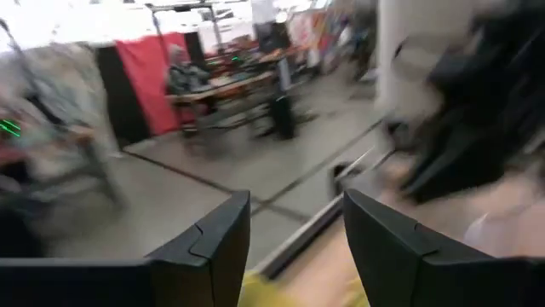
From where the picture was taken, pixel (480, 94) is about 23.2 cm away.
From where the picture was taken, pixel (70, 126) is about 263.0 cm away.
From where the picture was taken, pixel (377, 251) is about 7.9 cm away.
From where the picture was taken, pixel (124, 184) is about 321.1 cm away.
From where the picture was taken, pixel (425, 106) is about 47.5 cm away.
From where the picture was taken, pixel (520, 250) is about 37.7 cm away.
